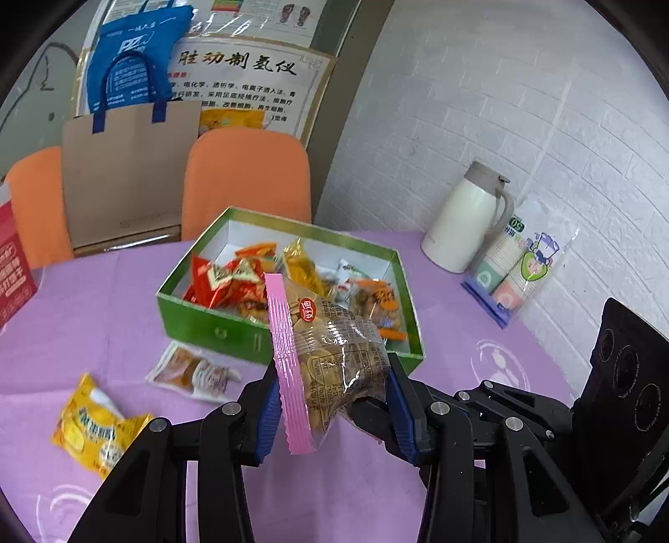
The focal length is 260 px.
The nearer to the camera, of the spot at pixel (540, 229) and the spot at pixel (173, 395), is the spot at pixel (173, 395).
The z-distance from the camera to the spot at pixel (484, 448) is 0.064 metres.
The picture puts the spot at pixel (491, 238) at a depth of 0.471 metres.
